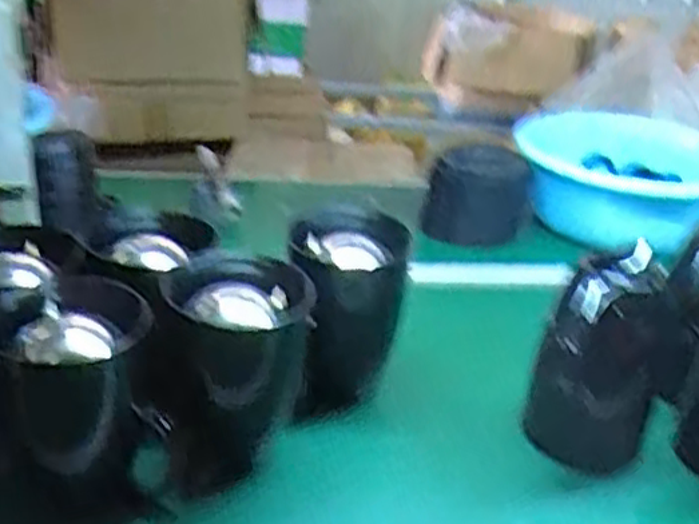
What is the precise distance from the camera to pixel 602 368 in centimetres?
84.2

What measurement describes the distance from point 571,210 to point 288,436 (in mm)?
731

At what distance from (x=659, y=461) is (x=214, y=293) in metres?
0.490

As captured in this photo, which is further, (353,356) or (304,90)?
(304,90)

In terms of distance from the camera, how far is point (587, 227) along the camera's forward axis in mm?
1378

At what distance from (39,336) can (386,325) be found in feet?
1.262

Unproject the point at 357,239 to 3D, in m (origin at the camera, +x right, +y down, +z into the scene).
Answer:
(0.009, -0.024, 0.907)

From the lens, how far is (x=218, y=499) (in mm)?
799

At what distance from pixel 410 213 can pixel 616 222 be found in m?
0.337

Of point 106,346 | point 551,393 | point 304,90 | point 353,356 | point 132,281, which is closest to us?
point 106,346

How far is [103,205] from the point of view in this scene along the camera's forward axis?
1.236m

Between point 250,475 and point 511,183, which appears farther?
point 511,183

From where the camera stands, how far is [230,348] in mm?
723

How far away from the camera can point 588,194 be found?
1335mm

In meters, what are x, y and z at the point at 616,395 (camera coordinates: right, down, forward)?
(0.275, 0.137, 0.850)

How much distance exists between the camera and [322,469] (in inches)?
32.11

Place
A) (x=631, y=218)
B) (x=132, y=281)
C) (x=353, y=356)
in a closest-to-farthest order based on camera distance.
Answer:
1. (x=132, y=281)
2. (x=353, y=356)
3. (x=631, y=218)

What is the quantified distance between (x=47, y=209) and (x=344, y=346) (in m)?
0.502

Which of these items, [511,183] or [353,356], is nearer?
[353,356]

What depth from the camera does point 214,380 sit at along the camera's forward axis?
0.746 metres

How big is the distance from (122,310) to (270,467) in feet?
0.698

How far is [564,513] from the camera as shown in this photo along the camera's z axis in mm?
850

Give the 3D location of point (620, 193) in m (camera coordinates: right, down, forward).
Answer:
(0.431, -0.109, 1.309)
